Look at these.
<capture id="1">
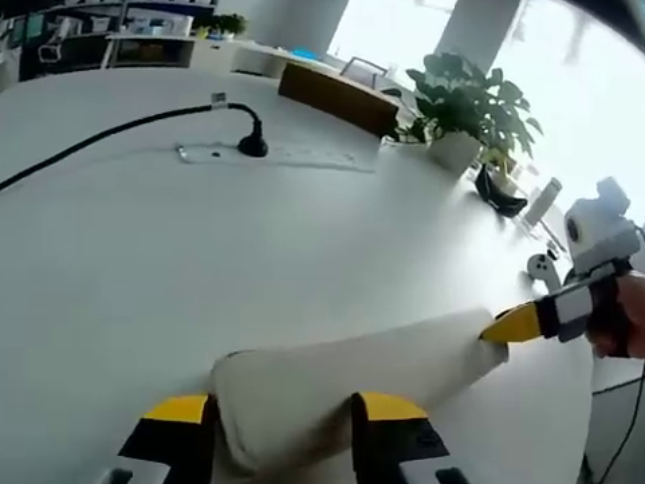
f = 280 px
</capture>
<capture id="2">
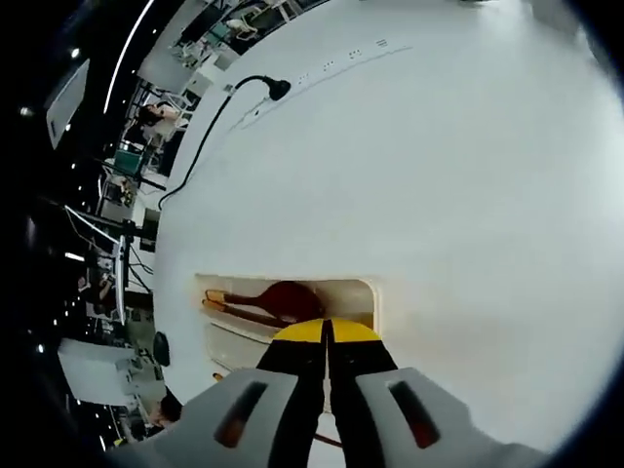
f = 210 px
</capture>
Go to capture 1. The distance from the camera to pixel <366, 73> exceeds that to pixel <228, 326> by 2.437 m.
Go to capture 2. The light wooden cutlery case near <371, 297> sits 0.136 m from the camera.
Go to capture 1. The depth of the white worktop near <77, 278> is 0.131 m.
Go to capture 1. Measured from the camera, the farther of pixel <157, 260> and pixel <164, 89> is pixel <164, 89>.
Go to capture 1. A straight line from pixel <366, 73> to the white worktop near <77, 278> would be 3.125 m long.
